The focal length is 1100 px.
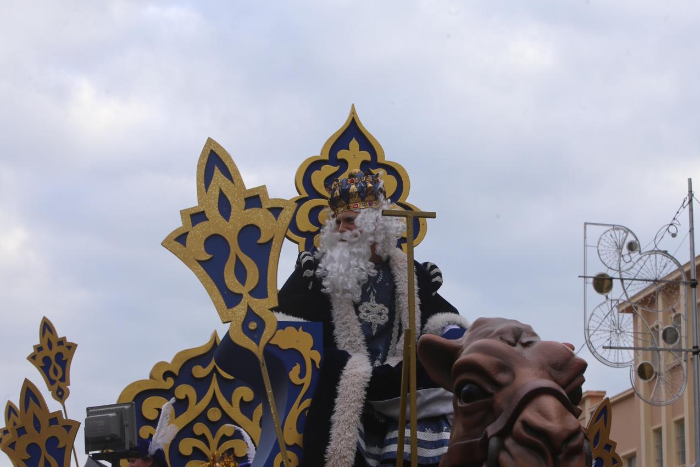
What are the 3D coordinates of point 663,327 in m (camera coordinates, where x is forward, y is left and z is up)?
(17.49, -4.99, -1.49)

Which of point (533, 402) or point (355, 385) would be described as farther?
point (355, 385)

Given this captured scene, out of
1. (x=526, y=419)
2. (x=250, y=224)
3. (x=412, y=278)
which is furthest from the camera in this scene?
(x=250, y=224)

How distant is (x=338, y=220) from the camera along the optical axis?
708 centimetres

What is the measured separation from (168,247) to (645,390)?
19.8 metres

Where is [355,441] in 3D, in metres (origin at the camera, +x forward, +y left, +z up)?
(5.97, -0.03, -1.13)

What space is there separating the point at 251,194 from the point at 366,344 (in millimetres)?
1422

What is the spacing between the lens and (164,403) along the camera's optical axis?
25.6ft

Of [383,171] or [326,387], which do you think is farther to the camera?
[383,171]

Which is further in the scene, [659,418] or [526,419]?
[659,418]

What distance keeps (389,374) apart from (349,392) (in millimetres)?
240

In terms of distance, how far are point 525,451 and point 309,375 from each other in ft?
8.45

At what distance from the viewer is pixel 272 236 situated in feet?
18.2

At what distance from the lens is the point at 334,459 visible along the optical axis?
19.4 ft

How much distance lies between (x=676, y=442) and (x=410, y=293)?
20.8 meters

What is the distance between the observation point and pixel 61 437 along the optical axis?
8.63 meters

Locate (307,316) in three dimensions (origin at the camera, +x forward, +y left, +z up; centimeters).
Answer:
(678, 26, -51)

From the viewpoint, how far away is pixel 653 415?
24462mm

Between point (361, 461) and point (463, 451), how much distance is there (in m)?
2.09

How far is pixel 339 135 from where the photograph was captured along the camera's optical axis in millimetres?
8350

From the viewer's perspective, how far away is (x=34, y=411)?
8.77 meters

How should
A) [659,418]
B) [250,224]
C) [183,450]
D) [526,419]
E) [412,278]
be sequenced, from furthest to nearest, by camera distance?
1. [659,418]
2. [183,450]
3. [250,224]
4. [412,278]
5. [526,419]

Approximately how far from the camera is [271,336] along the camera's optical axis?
5.50 meters
